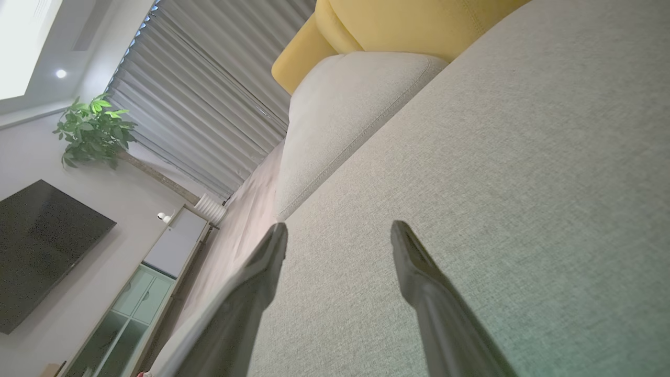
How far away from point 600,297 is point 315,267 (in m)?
0.216

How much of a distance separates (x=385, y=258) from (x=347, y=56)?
1.316m

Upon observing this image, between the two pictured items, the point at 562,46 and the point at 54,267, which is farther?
the point at 54,267

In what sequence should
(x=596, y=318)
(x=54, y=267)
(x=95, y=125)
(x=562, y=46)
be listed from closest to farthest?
(x=596, y=318), (x=562, y=46), (x=54, y=267), (x=95, y=125)

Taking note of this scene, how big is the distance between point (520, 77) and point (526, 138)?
0.086 metres

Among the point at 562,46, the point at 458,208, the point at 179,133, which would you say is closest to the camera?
the point at 458,208

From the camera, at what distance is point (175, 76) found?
3.192m

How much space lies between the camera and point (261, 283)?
8.1cm

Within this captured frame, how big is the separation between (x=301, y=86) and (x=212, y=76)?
6.149ft

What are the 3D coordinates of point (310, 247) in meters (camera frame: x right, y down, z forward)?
(-0.030, 0.045, 0.307)

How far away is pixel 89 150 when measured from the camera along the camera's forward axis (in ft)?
8.768

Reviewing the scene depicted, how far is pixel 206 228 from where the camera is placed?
2950 mm

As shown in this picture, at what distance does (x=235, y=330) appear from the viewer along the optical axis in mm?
66

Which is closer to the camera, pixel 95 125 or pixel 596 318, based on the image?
pixel 596 318

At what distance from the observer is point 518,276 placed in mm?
138

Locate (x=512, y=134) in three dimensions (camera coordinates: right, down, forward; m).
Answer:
(0.135, -0.057, 0.195)

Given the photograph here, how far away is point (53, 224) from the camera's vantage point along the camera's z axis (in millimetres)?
2017

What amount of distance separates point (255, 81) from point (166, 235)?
216.7 centimetres

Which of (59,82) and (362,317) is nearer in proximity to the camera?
(362,317)

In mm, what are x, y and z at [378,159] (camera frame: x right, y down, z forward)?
(54, -63, 326)

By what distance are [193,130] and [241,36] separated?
1.377 m

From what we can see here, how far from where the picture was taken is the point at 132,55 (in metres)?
3.031

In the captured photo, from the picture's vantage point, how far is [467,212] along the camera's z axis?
183 millimetres
